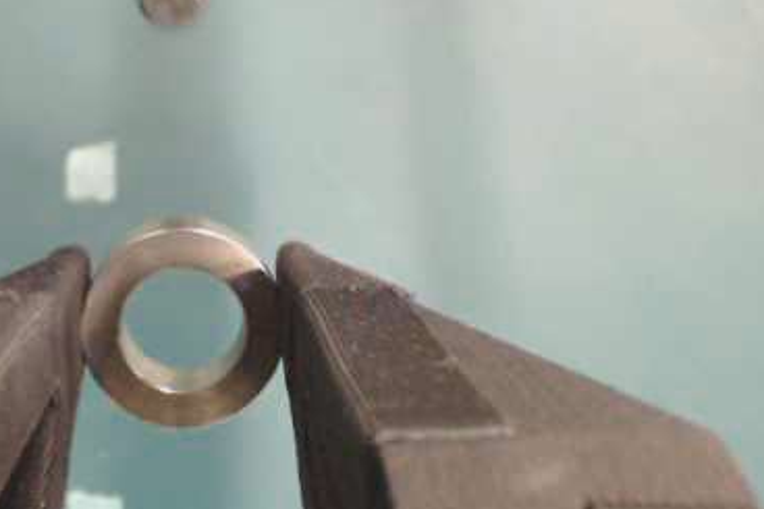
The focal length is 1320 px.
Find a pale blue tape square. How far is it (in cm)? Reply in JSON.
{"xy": [92, 171], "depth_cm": 30.5}
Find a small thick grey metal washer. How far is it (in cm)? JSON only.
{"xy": [183, 320], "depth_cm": 29.0}
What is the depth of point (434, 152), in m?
0.314
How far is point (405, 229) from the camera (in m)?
0.304
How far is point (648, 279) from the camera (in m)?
0.301
